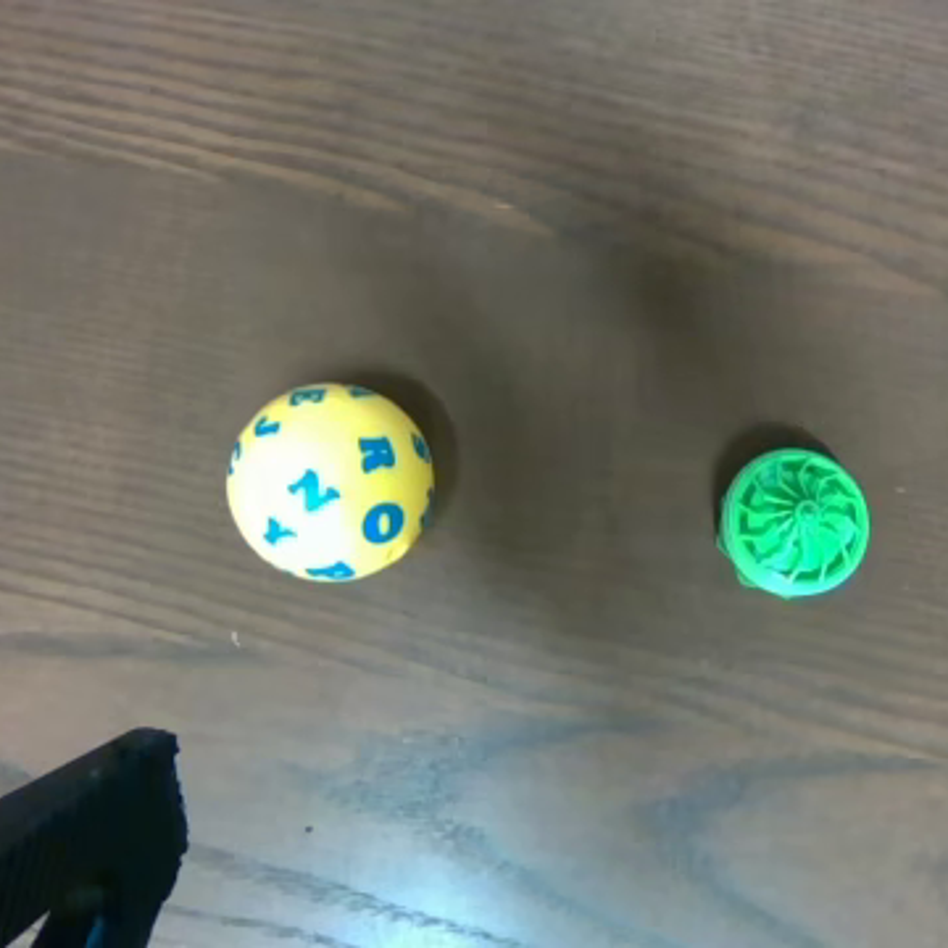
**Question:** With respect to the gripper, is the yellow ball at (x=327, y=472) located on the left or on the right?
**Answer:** To center on the yellow ball at (x=327, y=472), the arm must translate left.

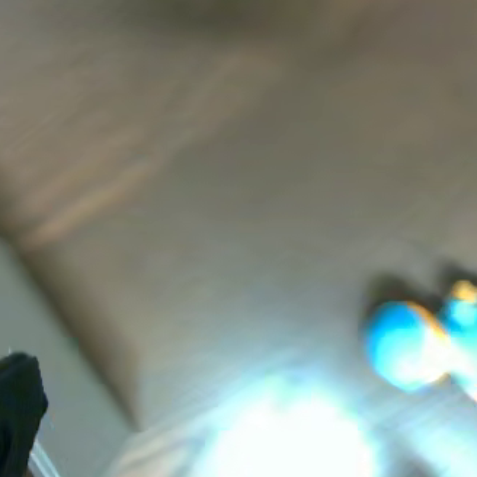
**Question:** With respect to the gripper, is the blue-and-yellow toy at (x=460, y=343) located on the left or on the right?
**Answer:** To center on the blue-and-yellow toy at (x=460, y=343), the arm must translate right.

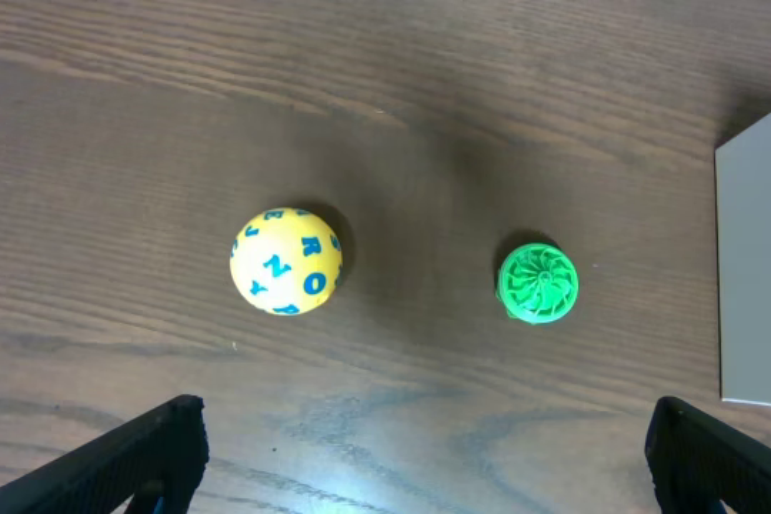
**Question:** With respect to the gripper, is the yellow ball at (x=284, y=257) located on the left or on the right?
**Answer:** To center on the yellow ball at (x=284, y=257), the arm must translate left.

